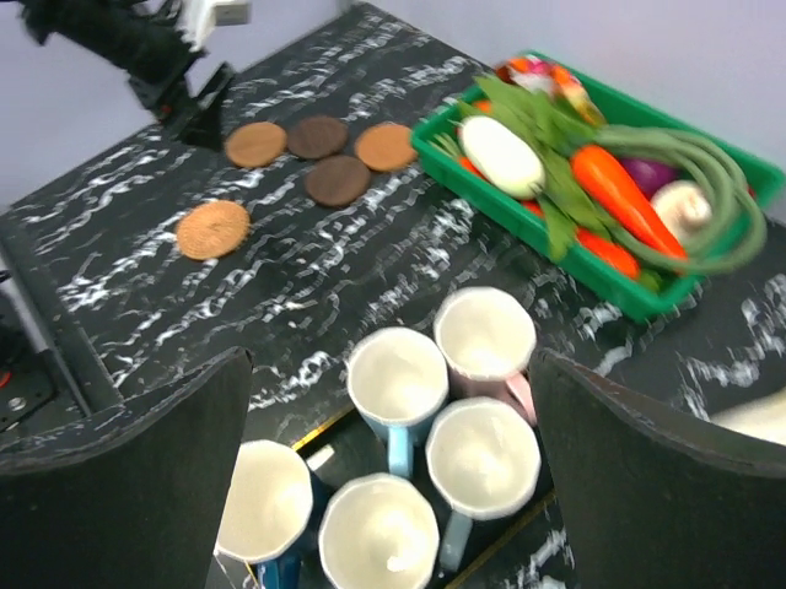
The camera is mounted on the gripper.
If a cursor that belongs on the blue-handled cup at (276, 500) sat on the light blue cup at (397, 368) instead, which way would it be off, right or left?
Answer: right
After a horizontal flip of the picture, which one should I tell a viewer is the leftmost, the light blue cup at (397, 368) or the blue-handled cup at (276, 500)?
Answer: the light blue cup
